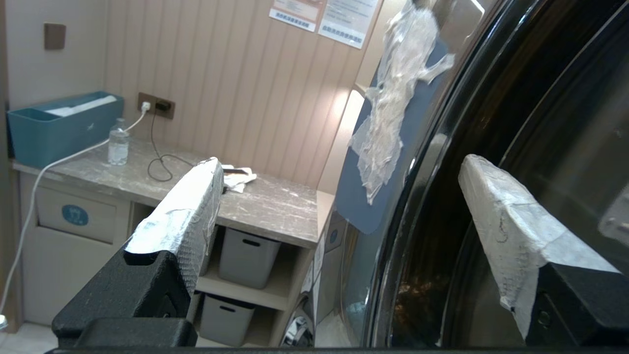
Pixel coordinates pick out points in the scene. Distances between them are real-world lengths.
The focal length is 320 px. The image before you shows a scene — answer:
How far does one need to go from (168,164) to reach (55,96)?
1.550ft

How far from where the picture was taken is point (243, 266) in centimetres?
148.3

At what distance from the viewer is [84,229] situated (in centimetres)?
124.0

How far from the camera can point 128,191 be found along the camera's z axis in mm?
1158

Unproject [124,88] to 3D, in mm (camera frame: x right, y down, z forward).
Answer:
(-885, -415, 1479)

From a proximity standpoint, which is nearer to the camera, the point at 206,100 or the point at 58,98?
the point at 58,98

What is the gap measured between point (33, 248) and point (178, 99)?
33.56 inches

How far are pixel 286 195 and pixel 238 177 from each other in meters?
0.25

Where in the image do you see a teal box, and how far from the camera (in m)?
(54,125), 1.122 m

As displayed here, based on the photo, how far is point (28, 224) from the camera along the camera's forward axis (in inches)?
47.85

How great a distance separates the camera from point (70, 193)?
1180 millimetres

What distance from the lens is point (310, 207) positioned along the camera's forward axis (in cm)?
151.0

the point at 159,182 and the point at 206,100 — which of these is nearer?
the point at 159,182

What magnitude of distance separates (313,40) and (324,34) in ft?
0.17

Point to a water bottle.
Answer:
(118, 147)

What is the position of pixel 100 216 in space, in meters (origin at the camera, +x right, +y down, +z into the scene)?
(-0.820, 0.149, 1.215)

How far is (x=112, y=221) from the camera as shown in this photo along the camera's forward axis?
122.0cm

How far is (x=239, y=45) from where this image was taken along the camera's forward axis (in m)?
1.46
